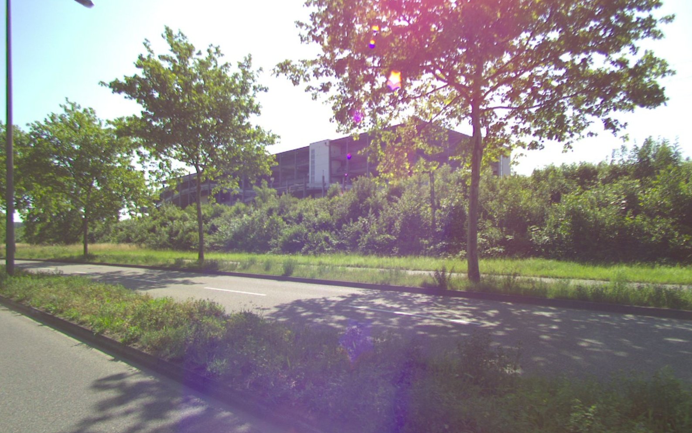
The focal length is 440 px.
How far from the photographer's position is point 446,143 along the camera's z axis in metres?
15.4

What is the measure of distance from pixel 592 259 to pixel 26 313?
21.0 metres

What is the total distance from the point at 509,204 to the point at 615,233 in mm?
5381

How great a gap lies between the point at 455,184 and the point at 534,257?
989 cm

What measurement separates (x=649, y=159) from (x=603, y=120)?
48.0 ft

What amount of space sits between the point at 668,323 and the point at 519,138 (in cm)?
841

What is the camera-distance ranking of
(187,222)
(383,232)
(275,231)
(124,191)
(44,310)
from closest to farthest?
(44,310) → (383,232) → (124,191) → (275,231) → (187,222)

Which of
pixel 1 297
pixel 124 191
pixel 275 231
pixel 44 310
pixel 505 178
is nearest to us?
pixel 44 310

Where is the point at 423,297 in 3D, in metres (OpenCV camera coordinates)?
(1.99, 2.03, 11.27)

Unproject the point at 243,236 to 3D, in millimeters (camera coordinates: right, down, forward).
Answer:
(-9667, 1871, 40770)

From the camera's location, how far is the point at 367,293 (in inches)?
467

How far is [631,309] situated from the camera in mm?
8617

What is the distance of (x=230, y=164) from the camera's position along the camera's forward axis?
22.7 metres

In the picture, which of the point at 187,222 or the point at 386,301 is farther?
the point at 187,222

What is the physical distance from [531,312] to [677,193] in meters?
16.1

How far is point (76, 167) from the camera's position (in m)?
30.9

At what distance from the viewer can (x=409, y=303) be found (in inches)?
391

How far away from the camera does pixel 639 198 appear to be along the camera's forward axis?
68.4ft

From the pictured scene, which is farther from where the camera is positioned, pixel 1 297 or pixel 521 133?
pixel 521 133

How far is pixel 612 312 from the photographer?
339 inches

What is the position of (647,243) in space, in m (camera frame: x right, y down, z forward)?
(12.48, 1.11, 18.56)

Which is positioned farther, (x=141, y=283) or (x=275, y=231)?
(x=275, y=231)

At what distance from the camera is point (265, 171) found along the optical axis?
2427cm
